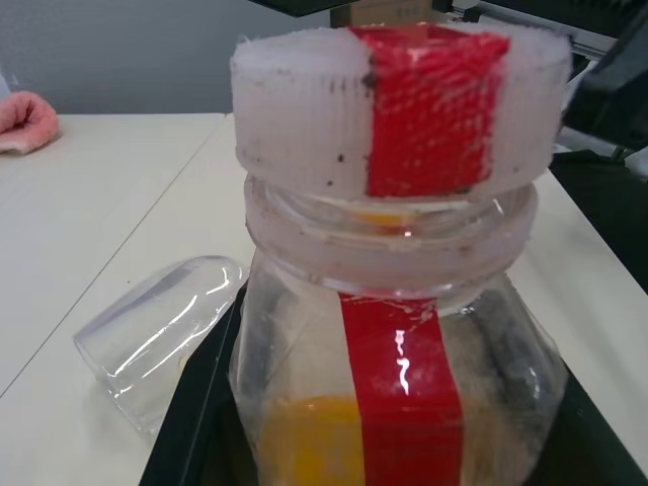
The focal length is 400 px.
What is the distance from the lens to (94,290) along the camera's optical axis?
289 mm

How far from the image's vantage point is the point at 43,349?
246mm

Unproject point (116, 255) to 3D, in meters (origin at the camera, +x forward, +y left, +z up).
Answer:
(0.323, 0.169, -0.007)

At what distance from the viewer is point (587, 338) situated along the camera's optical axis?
0.805 feet

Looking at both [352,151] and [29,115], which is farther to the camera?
[29,115]

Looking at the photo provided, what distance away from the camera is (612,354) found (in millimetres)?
236

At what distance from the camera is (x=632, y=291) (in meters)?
0.278

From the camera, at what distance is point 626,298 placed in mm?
273

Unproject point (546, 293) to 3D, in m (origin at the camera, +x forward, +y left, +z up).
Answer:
(0.276, -0.155, -0.033)

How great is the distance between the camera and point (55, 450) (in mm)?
197

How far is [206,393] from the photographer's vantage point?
0.062 m

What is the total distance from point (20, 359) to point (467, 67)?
293 millimetres

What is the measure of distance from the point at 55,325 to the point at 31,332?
0.046ft

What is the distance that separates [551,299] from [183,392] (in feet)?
0.900

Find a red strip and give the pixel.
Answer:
[400, 396]

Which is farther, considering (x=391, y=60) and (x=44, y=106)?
(x=44, y=106)

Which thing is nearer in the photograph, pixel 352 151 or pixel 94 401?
pixel 352 151

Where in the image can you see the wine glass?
(153,339)

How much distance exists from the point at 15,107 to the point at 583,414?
675 millimetres
